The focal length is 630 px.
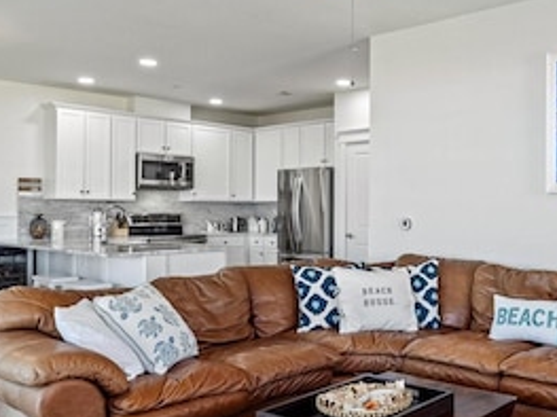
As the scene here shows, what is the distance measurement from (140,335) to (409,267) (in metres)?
1.76

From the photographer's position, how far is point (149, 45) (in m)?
5.60

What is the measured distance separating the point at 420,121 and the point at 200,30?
1.81 metres

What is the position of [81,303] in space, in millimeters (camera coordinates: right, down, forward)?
(-861, 444, 3171)

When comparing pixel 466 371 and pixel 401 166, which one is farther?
pixel 401 166

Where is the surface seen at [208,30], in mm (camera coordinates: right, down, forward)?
(-477, -1345, 5043)

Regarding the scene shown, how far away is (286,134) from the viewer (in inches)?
320

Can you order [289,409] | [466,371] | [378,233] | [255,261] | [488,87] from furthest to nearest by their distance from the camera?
[255,261]
[378,233]
[488,87]
[466,371]
[289,409]

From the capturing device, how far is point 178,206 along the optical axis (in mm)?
8461

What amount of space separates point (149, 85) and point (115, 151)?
2.75 feet

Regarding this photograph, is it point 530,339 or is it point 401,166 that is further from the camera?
point 401,166

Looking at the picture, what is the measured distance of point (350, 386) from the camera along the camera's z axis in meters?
2.44

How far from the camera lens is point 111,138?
7587 mm

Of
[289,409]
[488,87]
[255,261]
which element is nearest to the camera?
[289,409]

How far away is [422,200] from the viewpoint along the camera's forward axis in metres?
4.62

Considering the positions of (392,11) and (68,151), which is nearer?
(392,11)

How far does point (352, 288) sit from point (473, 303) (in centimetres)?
77

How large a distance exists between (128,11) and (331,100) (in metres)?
3.59

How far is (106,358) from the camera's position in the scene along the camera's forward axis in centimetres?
281

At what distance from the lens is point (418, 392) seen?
7.90ft

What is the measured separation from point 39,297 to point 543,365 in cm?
242

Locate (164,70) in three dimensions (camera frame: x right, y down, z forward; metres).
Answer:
(-1.04, -1.34, 6.58)

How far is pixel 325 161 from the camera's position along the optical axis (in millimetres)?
7521
